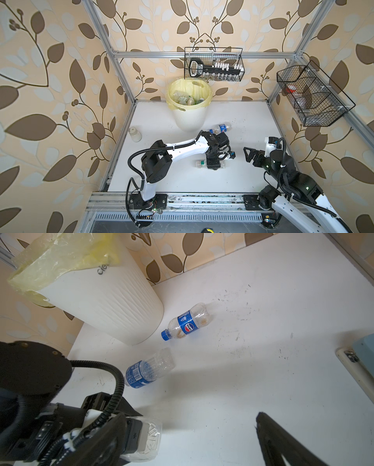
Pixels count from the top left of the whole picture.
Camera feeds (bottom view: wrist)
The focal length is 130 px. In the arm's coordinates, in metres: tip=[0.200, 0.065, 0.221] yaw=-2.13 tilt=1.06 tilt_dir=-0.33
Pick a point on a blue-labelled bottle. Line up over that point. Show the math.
Blue-labelled bottle: pixel (148, 369)
Where the gripper would land: (230, 427)
Offset right in the image ≈ -0.178 m
Offset up in the image ≈ 0.124 m
Image right, in the arm's axes = (cos(yaw), sin(yaw)) = (cos(-2.13), sin(-2.13)) = (-0.531, -0.848)
Image up, in the arm's axes = (-sin(yaw), cos(yaw)) = (0.848, -0.531)
Move = offset right * image right + offset up * image up = -0.178 * (-0.531, -0.848) + 0.124 * (0.848, -0.531) = (0.200, 0.085) m
New position = tip + move = (0.200, 0.065) + (0.200, 0.085) = (0.400, 0.150) m
Length of the move = sqrt(0.200^2 + 0.085^2) = 0.217 m
Lined up before the move (within 0.02 m)? 0.217 >= 0.02, so no
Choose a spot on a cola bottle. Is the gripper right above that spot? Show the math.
Cola bottle: pixel (189, 322)
Where the gripper would land: (230, 427)
Offset right in the image ≈ -0.066 m
Offset up in the image ≈ 0.239 m
Image right, in the arm's axes = (cos(yaw), sin(yaw)) = (cos(-2.13), sin(-2.13)) = (-0.531, -0.848)
Image up, in the arm's axes = (-sin(yaw), cos(yaw)) = (0.848, -0.531)
Move = offset right * image right + offset up * image up = -0.066 * (-0.531, -0.848) + 0.239 * (0.848, -0.531) = (0.238, -0.071) m
New position = tip + move = (0.200, 0.065) + (0.238, -0.071) = (0.438, -0.006) m
Length of the move = sqrt(0.238^2 + (-0.071)^2) = 0.248 m
Lined up (within 0.02 m)? 0.248 >= 0.02, so no
